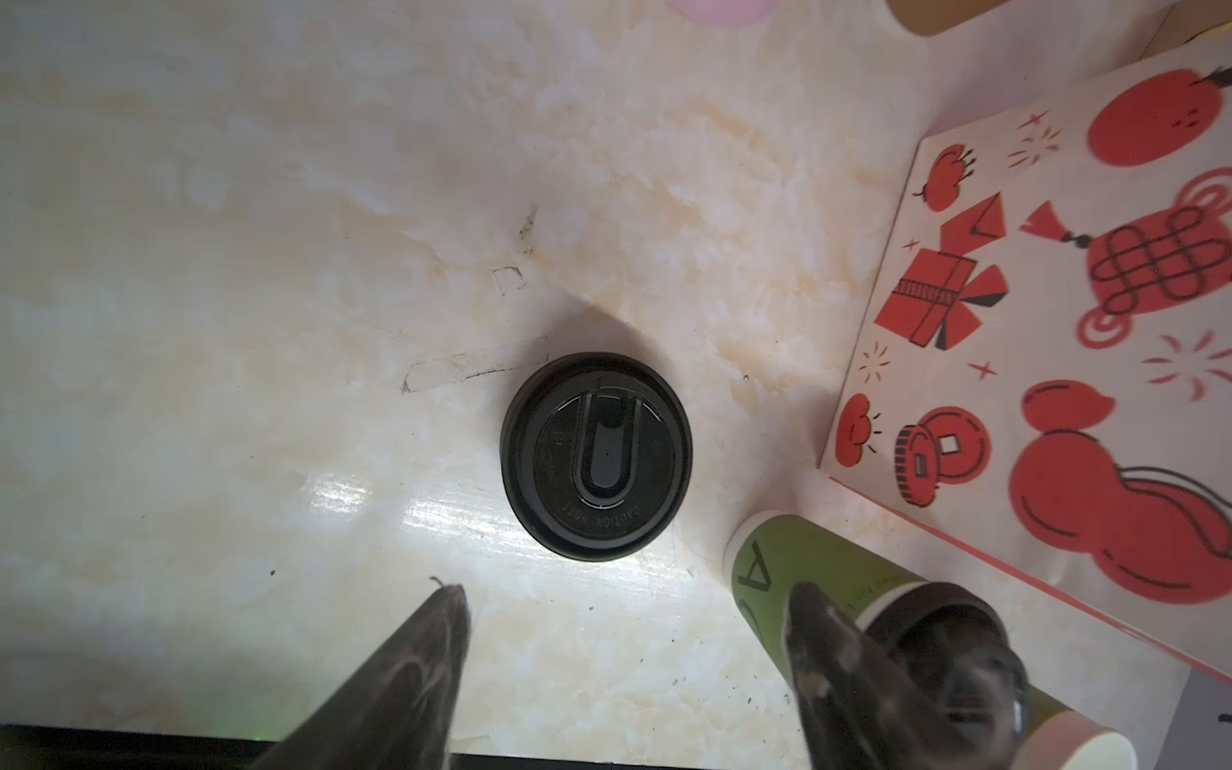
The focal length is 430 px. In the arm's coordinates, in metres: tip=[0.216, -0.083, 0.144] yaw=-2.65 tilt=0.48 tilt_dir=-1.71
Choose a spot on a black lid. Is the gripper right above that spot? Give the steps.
Black lid: pixel (597, 439)
Going straight down, the gripper lands at: (554, 477)
Offset right in the picture ≈ 0.018 m
Offset up in the picture ≈ 0.014 m
Picture right, in the arm's axes = (cos(yaw), sin(yaw)) = (cos(-2.65), sin(-2.65)) = (-0.882, -0.472)
Picture up, in the arm's axes = (-sin(yaw), cos(yaw)) = (0.472, -0.882)
Move = offset right · picture right + offset up · picture up = 0.018 · (-0.882, -0.472) + 0.014 · (0.472, -0.882) = (-0.009, -0.021) m
New position = tip + move = (0.216, -0.083) + (-0.009, -0.021) = (0.207, -0.104) m
Length of the move = √((-0.009)² + (-0.021)²) = 0.023 m
Lined up (within 0.02 m)? 0.023 ≥ 0.02, so no
